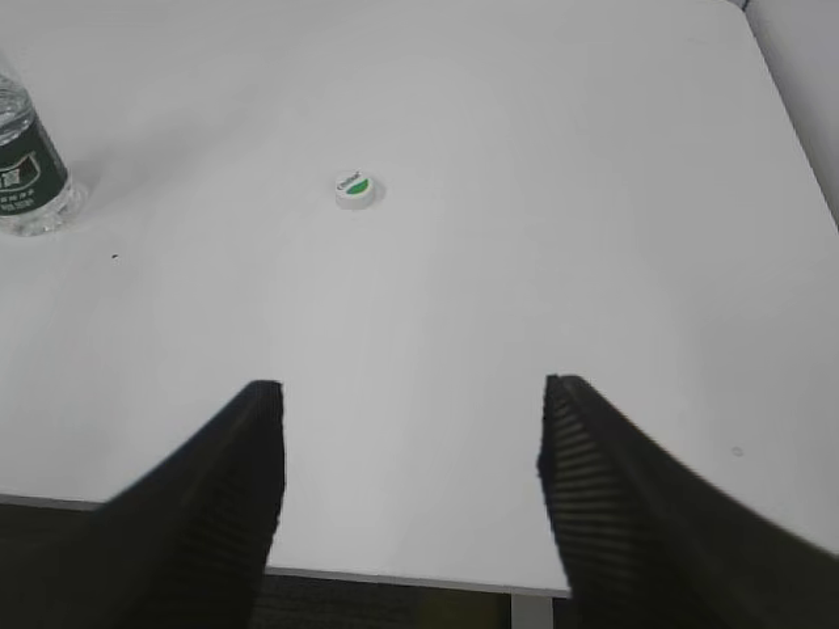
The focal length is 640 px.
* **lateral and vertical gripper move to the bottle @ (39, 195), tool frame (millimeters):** 241 left, 47 down
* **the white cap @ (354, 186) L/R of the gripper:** left
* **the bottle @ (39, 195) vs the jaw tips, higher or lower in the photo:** higher
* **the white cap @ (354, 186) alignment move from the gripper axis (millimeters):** 39 left, 55 down
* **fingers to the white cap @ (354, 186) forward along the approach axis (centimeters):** 37.0
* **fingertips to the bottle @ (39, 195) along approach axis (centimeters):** 32.1
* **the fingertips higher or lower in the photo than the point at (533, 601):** higher
